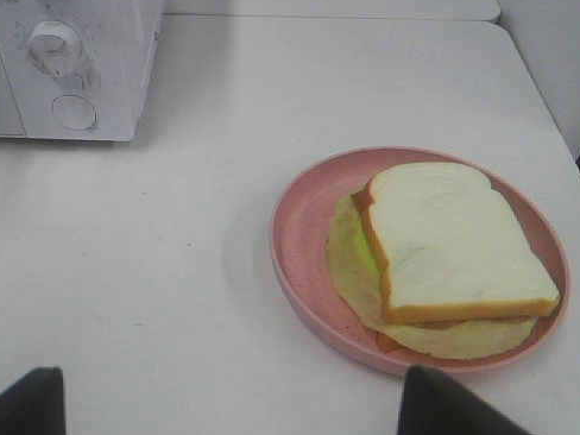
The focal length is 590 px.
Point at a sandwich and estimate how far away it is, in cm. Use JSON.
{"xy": [433, 263], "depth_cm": 38.9}
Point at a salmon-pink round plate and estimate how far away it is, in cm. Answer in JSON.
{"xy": [303, 212], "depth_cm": 47.1}
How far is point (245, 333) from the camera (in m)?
0.413
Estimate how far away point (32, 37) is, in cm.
42.5
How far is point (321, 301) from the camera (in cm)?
42.2
